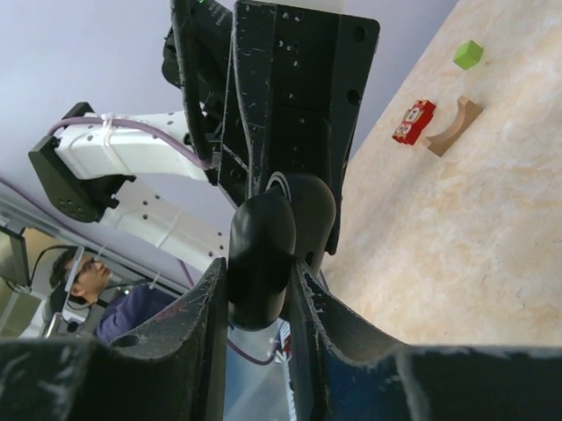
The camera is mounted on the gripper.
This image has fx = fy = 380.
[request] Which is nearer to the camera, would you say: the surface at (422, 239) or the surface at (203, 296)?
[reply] The surface at (203, 296)
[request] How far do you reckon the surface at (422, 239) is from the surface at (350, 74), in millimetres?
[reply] 310mm
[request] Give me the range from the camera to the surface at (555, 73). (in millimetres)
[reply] 398mm
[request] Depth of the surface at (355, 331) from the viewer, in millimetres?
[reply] 79mm
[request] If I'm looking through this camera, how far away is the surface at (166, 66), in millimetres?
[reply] 301mm
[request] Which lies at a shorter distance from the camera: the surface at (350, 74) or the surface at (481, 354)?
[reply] The surface at (481, 354)
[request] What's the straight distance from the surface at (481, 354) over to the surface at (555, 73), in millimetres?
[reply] 477mm
